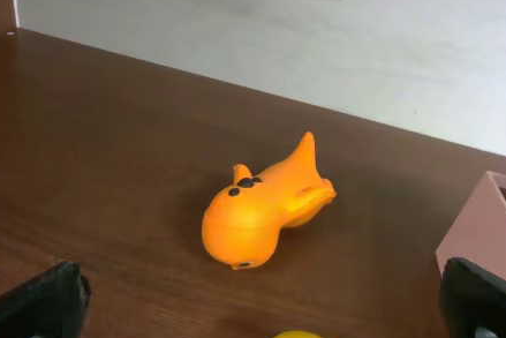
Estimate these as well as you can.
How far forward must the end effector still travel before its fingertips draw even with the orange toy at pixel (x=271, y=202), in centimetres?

17.8cm

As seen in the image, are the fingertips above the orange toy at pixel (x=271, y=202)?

no

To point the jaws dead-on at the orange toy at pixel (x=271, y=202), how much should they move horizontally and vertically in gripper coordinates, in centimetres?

right: 0.4cm and down: 9.8cm

